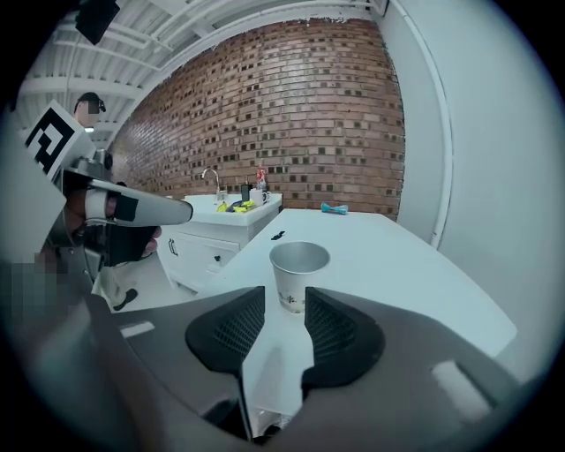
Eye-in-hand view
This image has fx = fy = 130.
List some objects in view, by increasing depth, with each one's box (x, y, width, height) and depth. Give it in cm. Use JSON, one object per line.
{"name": "white paper cup", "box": [269, 241, 61, 72], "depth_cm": 18.7}
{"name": "blue plastic package", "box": [321, 203, 27, 12], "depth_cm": 64.6}
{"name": "white mug", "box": [250, 189, 21, 18], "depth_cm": 79.0}
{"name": "metal faucet", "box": [201, 168, 26, 34], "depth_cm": 98.3}

